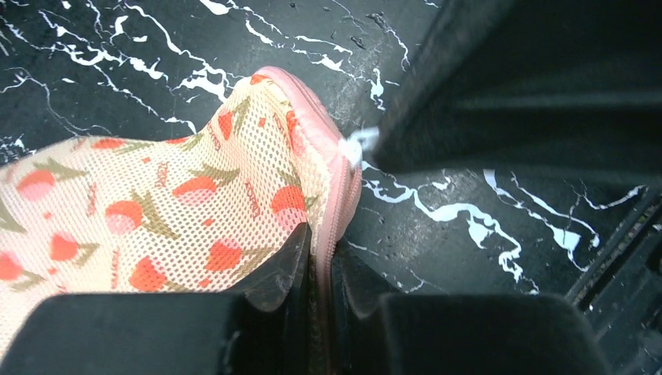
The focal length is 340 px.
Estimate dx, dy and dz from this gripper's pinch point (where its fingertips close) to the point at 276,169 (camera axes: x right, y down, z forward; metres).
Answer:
(-0.022, -0.030, 0.020)

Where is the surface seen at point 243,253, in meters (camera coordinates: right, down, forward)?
(-0.045, 0.035, 0.187)

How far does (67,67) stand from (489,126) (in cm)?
31.8

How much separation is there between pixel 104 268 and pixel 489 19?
0.815 ft

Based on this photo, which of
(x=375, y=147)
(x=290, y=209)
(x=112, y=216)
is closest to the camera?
(x=375, y=147)

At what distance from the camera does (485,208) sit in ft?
0.801

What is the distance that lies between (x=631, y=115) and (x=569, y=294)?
0.227 metres

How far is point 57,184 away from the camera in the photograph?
0.245m

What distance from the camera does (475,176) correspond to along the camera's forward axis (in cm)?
24.4

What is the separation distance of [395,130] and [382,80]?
0.537 ft

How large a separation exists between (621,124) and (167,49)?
0.919ft

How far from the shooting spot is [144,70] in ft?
0.858

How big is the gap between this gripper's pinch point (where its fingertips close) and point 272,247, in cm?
3.3

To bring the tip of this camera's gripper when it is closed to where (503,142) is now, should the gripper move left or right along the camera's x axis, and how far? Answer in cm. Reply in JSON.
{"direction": "right", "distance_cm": 4.9}

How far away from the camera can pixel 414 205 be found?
24.8 cm

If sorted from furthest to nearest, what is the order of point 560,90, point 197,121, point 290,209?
point 197,121
point 290,209
point 560,90

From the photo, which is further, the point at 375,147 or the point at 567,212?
the point at 567,212

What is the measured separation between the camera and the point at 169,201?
21.9cm

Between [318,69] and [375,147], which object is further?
[318,69]

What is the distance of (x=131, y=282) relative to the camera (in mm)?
206

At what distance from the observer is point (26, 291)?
0.773ft

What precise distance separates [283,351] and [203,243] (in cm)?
15.5

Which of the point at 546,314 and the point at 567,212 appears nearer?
the point at 546,314

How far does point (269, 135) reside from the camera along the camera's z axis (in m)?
0.173

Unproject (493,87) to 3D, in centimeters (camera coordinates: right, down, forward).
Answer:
(3.9, -2.4, 7.7)

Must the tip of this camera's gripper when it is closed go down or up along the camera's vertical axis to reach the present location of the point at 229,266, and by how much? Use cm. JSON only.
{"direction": "down", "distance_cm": 2.4}

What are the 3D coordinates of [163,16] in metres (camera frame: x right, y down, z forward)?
(-0.125, -0.134, 0.258)
